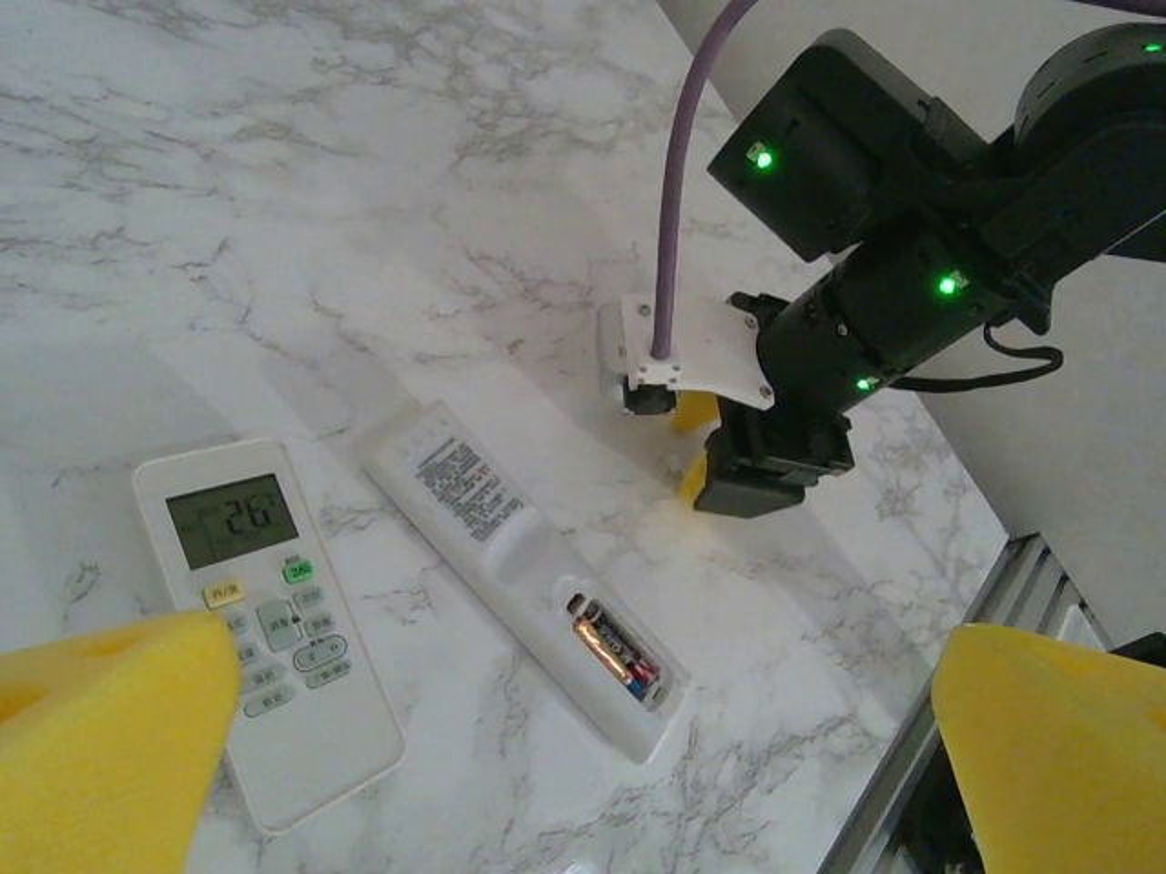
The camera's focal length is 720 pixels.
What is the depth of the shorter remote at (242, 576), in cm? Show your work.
Real size ≈ 12.9 cm
Endpoints: (192, 453), (335, 799)
Size in the image = sqrt((335 - 192)^2 + (799 - 453)^2) = 374 px
Distance = focal length * real size / size in the image = 720 * 12.9 / 374 = 24.8 cm
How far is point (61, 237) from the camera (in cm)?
27.5
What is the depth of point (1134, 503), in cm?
62.8
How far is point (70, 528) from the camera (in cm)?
23.5
